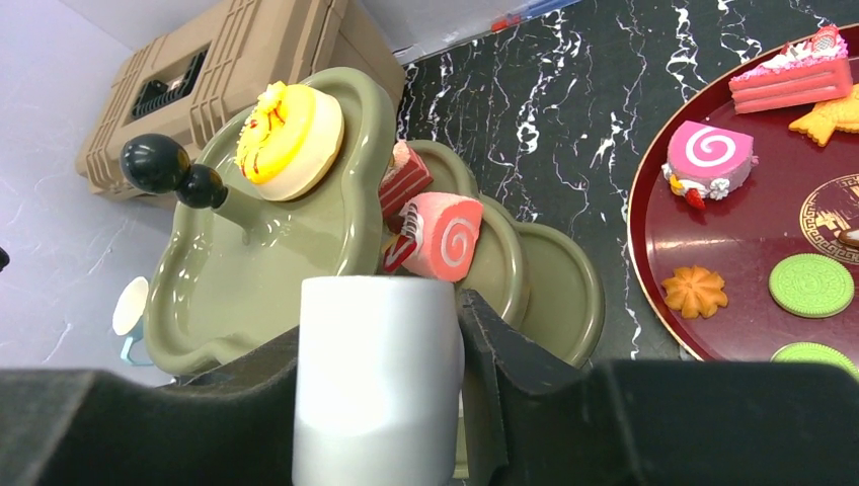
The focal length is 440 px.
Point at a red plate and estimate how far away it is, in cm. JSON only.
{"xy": [759, 227], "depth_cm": 33.3}
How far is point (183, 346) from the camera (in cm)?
25.0
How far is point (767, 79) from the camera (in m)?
0.340
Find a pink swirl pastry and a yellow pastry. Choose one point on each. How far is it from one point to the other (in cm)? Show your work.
Pink swirl pastry: at (711, 159), depth ≈ 33.8 cm
Yellow pastry: at (291, 139), depth ≈ 22.5 cm
Gap across the image ≈ 29.0 cm
Depth gap = 33.8 - 22.5 = 11.3 cm
Distance = √(gap across the image² + depth gap²) = √(29.0² + 11.3²) = 31.1 cm
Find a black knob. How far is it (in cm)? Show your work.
Location: (159, 171)
Edge pixels: (163, 194), (184, 151)
Size in the image = √((184 - 163)² + (194 - 151)²) = 48 px
Real size ≈ 2.3 cm
Distance = focal length · real size / size in the image = 440 · 2.3 / 48 = 21.1 cm
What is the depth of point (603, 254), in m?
0.395
